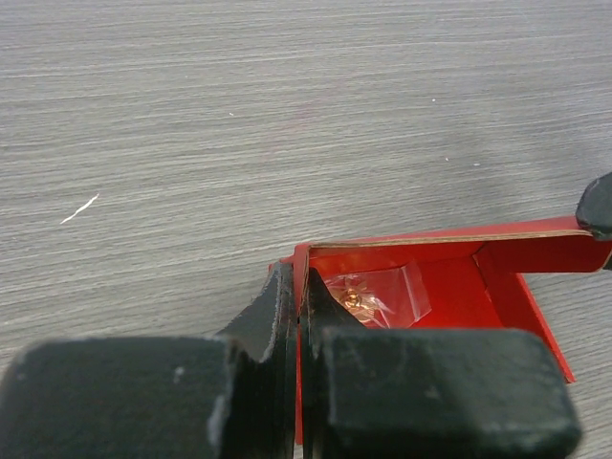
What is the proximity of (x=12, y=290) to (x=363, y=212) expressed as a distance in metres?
0.194

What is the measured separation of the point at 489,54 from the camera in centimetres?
32.5

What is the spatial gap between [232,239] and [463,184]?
0.157 m

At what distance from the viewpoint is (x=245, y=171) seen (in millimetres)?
238

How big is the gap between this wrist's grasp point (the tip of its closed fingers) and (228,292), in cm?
6.6

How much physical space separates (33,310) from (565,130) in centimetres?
37.3

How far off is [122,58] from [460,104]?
25.7 cm

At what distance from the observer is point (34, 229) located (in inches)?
8.06

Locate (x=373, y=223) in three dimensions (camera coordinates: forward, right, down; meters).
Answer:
(0.231, 0.041, -0.005)

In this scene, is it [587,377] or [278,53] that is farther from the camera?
[278,53]

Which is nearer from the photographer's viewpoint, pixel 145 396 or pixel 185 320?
pixel 145 396

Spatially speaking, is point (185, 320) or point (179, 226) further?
point (179, 226)

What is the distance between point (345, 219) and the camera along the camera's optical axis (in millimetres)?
230

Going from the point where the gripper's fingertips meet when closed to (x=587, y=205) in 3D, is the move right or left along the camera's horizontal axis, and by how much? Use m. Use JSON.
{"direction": "right", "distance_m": 0.078}

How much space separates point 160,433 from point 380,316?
0.179 m

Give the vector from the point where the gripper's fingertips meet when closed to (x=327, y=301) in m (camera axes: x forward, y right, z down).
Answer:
(-0.044, 0.009, 0.001)

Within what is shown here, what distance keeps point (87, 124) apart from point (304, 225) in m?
0.157

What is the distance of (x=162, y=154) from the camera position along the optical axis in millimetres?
237

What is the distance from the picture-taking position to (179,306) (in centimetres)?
19.4

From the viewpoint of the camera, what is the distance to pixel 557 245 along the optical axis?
0.152 metres

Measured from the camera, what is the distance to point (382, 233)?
0.747 ft

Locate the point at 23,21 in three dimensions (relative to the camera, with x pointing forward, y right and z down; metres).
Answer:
(0.280, -0.213, -0.158)

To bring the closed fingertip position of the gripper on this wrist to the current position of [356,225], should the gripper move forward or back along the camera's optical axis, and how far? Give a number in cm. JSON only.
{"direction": "forward", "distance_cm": 7.9}

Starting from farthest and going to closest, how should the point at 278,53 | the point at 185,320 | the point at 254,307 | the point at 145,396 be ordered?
the point at 278,53, the point at 185,320, the point at 254,307, the point at 145,396

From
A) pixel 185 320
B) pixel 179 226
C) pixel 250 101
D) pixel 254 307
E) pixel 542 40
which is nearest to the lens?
pixel 254 307

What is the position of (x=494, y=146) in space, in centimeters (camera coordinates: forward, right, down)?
(27.3, 13.8, -6.2)

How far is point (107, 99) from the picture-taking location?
0.253 meters
